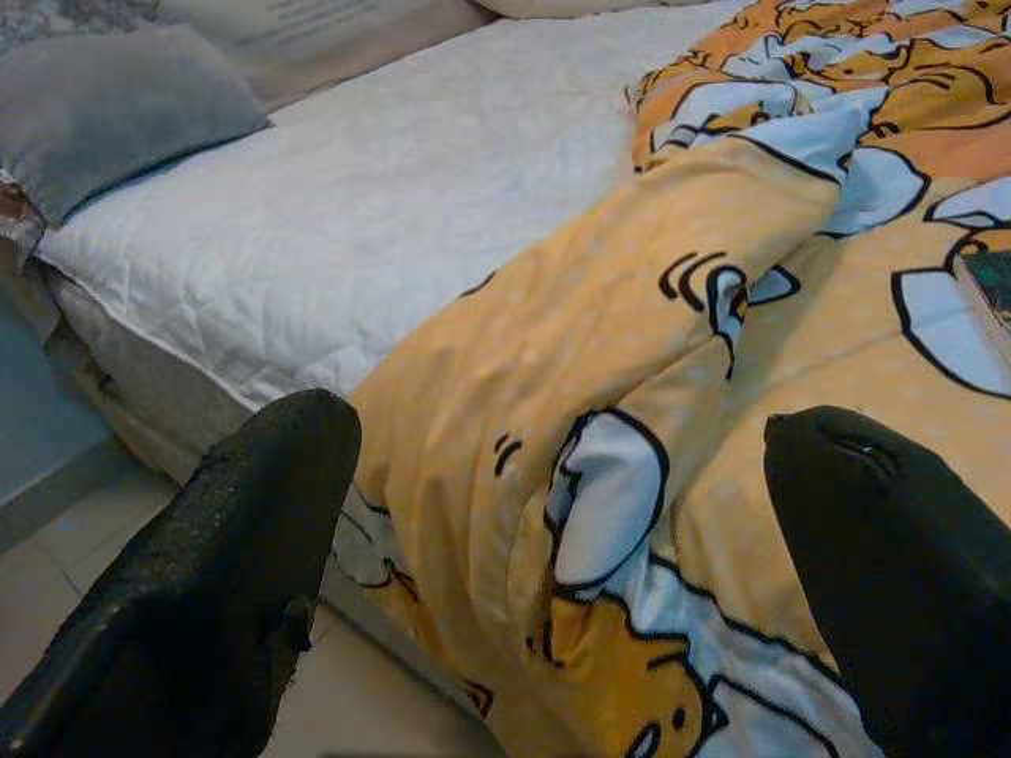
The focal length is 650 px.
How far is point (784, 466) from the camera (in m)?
0.10
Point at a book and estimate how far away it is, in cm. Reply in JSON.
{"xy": [981, 272], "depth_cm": 38.6}
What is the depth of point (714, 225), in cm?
38.3
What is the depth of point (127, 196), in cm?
95.1
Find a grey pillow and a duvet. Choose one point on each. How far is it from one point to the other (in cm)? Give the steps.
Grey pillow: pixel (100, 109), depth ≈ 94.8 cm
Duvet: pixel (559, 520), depth ≈ 36.8 cm
Offset in the image plane ≈ 79.7 cm
Depth offset = 94.8 - 36.8 = 58.0 cm
Distance = √(offset in the image plane² + depth offset²) = √(79.7² + 58.0²) = 98.6 cm
